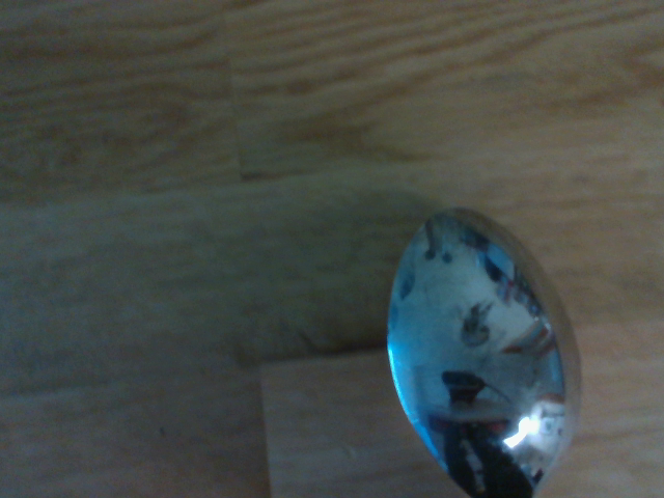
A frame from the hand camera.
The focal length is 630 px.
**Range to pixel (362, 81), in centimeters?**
16.0

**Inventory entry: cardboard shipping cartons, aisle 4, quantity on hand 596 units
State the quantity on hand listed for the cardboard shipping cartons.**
596 units

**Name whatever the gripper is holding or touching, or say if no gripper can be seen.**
No gripper is visible

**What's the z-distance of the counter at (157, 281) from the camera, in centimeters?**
15.8

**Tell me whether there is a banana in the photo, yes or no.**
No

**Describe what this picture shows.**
A shiny metal spoon reflecting its surroundings is seen over a wood-grain surface in a dim, slightly blurry photo.

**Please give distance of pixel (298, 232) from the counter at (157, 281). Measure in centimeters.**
3.7

